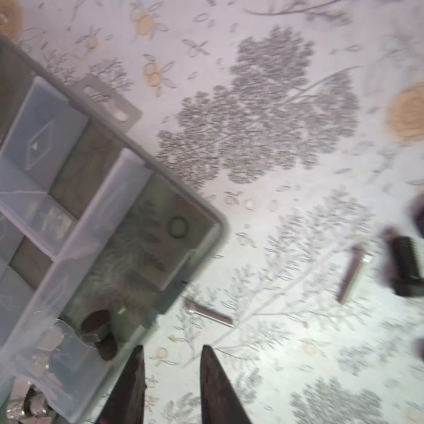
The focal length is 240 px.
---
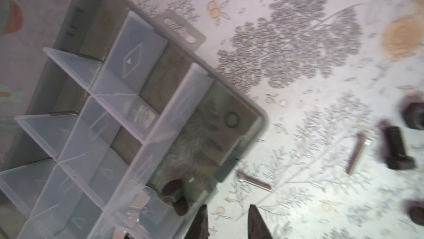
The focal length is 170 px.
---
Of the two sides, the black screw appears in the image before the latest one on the right.
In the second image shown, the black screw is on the right.
